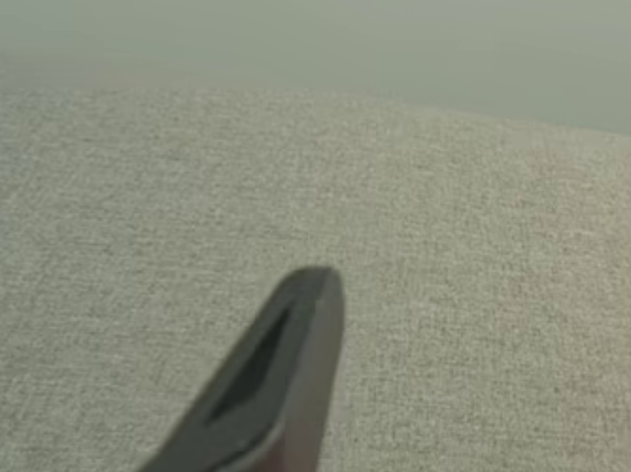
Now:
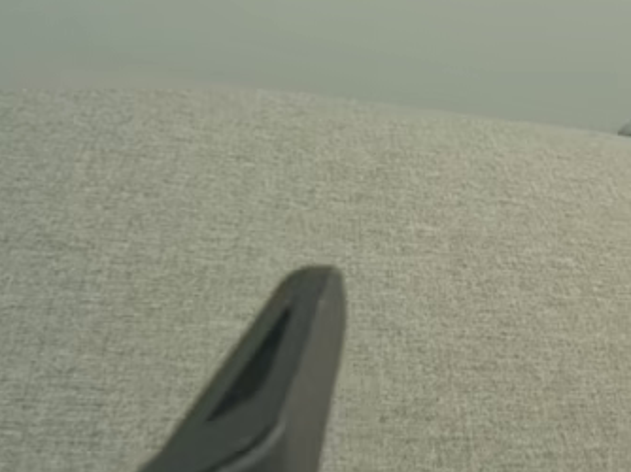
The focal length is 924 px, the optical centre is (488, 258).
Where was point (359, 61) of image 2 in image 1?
[499, 80]
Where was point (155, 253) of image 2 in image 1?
[360, 245]
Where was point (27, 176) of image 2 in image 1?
[250, 177]
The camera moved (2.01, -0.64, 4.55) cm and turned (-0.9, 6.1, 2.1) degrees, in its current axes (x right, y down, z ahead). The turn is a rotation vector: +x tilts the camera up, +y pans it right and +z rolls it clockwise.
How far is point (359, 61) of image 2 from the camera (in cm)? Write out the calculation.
Same point in image 1: (499, 80)
Lens distortion: small
Corrected for the turn = (499, 80) rotated by (0.9, -6.1, -2.1) degrees = (393, 66)
Parallax in x = 393 - 359 = 34 px
Pixels from centre = 393 - 488 = -95 px
Depth = (focal length * move right - pixels from centre * move ahead) / parallax = (924 * 2.01 - (-95) * 4.55) / 34 = (1857.24 - (-432.25)) / 34 = 2289.49 / 34 = 67.3 cm
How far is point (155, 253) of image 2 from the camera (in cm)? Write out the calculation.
Same point in image 1: (360, 245)
Lens distortion: small
Corrected for the turn = (360, 245) rotated by (0.9, -6.1, -2.1) degrees = (257, 237)
Parallax in x = 257 - 155 = 102 px
Pixels from centre = 257 - 488 = -231 px
Depth = (focal length * move right - pixels from centre * move ahead) / parallax = (924 * 2.01 - (-231) * 4.55) / 102 = (1857.24 - (-1051.05)) / 102 = 2908.29 / 102 = 28.5 cm
